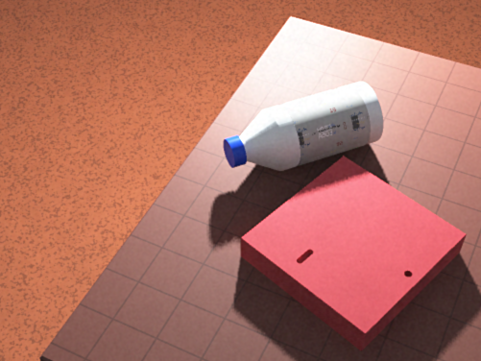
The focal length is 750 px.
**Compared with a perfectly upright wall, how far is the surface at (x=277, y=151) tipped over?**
19°

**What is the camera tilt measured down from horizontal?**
47°

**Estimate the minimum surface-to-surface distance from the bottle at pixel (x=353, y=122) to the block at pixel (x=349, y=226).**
1 cm

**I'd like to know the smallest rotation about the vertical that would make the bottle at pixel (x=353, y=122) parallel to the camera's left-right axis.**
23°

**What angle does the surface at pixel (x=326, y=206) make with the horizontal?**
0°

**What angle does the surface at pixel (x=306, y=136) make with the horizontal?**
54°

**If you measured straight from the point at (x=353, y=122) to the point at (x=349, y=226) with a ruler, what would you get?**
12 cm

